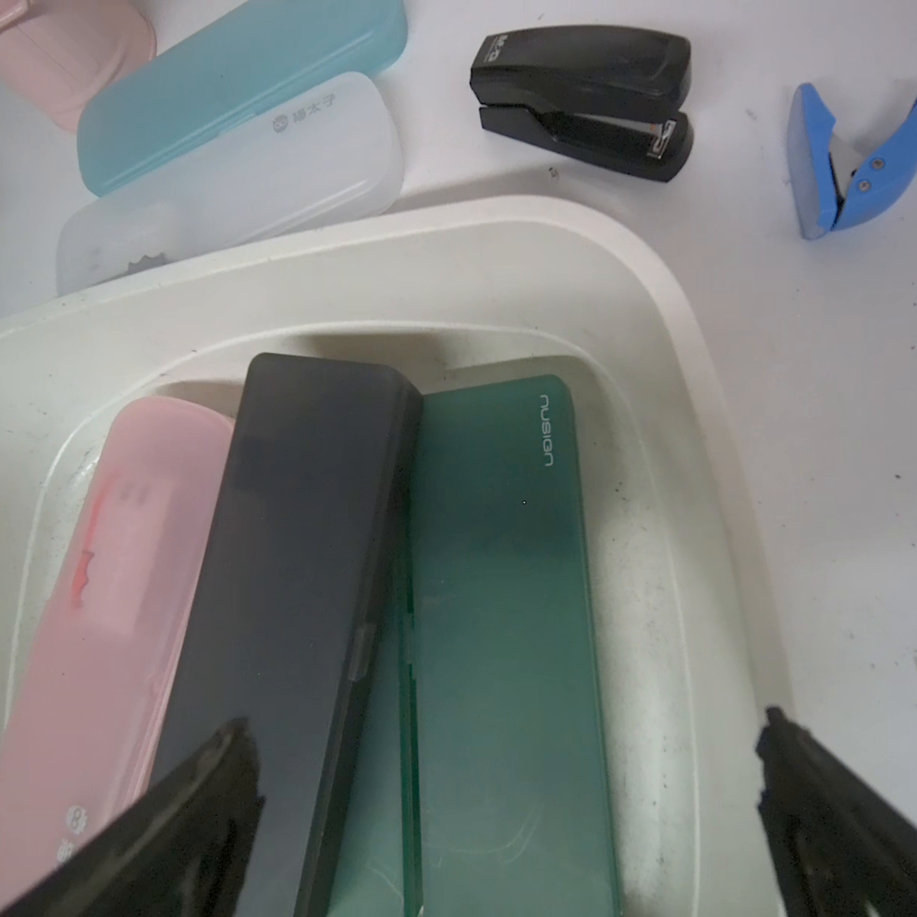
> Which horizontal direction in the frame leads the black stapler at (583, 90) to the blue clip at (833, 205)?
right
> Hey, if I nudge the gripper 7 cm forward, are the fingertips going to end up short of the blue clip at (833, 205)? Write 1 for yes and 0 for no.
1
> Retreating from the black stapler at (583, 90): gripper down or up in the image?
down
